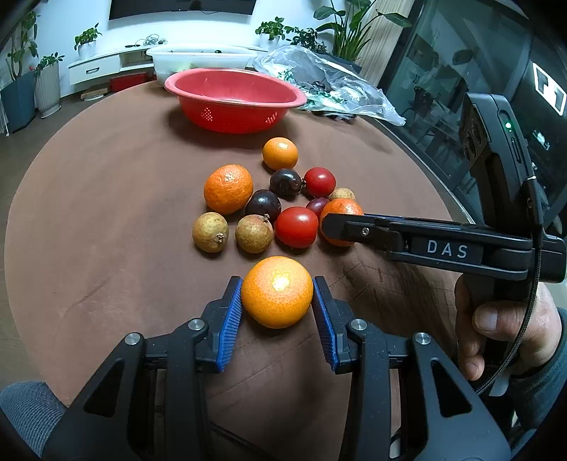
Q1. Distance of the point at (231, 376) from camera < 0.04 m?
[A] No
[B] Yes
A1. A

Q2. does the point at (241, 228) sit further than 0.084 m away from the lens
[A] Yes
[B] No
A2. A

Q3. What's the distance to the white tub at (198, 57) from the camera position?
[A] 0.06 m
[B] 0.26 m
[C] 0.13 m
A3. B

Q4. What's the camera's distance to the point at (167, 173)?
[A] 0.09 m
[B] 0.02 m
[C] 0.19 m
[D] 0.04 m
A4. C

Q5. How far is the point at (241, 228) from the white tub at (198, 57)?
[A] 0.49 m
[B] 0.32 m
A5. B

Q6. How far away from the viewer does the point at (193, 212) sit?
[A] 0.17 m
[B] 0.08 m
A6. A

